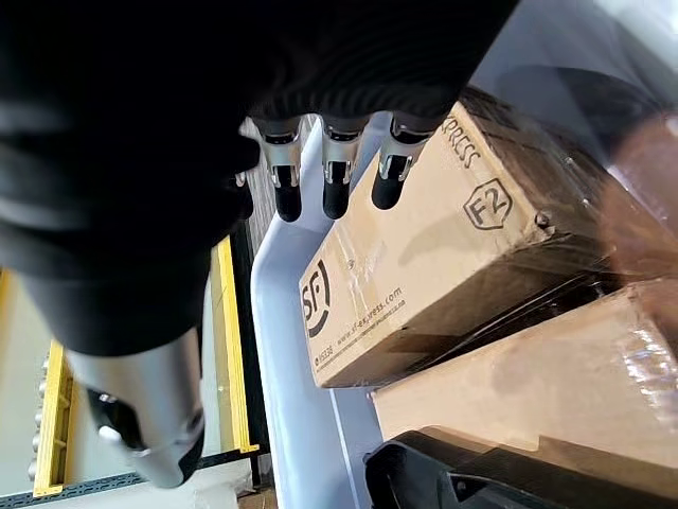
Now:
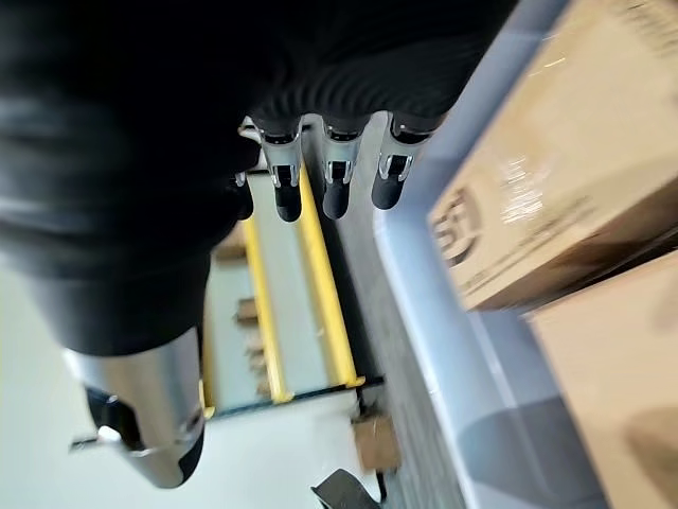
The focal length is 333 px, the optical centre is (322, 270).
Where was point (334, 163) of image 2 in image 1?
on the gripper
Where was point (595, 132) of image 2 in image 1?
[407, 229]
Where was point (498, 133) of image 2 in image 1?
[345, 216]
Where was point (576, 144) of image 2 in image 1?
[394, 238]
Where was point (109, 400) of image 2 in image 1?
on the gripper
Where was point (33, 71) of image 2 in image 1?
on the gripper
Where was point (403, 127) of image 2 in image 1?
on the gripper
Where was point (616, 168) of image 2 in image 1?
[419, 265]
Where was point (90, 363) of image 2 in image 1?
on the gripper
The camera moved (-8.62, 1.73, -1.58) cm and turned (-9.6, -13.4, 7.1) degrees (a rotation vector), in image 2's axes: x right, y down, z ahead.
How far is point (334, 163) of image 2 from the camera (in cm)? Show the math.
Same point in image 1: it moves with the camera, so can't triangulate
Depth ≈ 16.0 cm
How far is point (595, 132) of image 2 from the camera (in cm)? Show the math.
Same point in image 1: (407, 229)
Lens distortion: small
Without the rotation = (407, 229) rotated by (9.6, 13.4, -7.1) degrees = (492, 147)
Shift in x = 492 − 595 = -103 px
Pixels from centre = 492 − 322 = 170 px
Depth = (focal length × move right − pixels from centre × move ahead) ÷ shift = (333 × (-8.62) − 170 × (-1.58)) ÷ (-103) = (-2870.46 − (-268.6)) ÷ (-103) = -2601.86 ÷ (-103) = 25.3 cm
